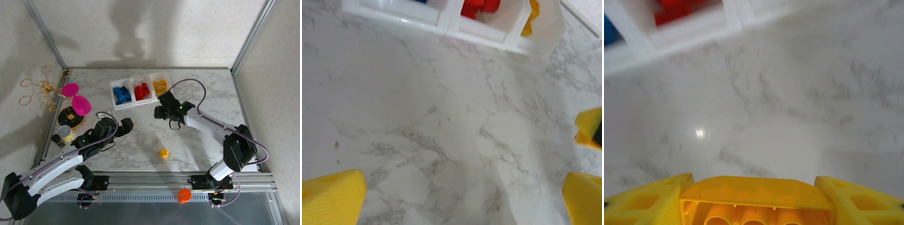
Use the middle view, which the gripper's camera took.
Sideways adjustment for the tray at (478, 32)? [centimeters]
1.9 cm right
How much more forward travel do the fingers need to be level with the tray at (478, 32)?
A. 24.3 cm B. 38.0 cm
A. 24.3 cm
